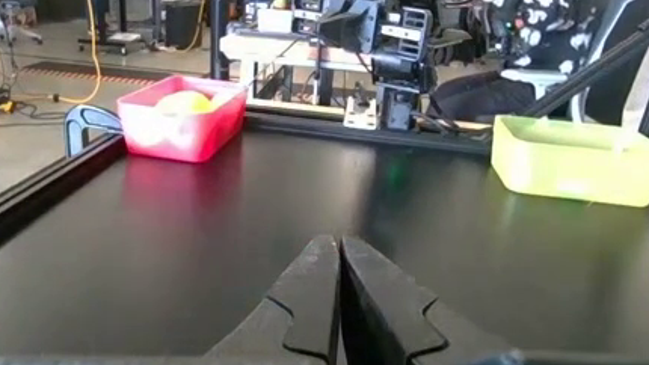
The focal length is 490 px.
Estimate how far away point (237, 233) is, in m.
0.46
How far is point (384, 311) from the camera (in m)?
0.07
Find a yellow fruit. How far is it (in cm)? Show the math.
Location: (181, 98)
Opposite edges: (157, 102), (210, 102)
Size in the image = 210 - 157 = 53 px
Physical size ≈ 7.5 cm
Depth = focal length × physical size / size in the image = 490 × 7.5 / 53 = 69.3 cm
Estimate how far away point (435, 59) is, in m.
0.79
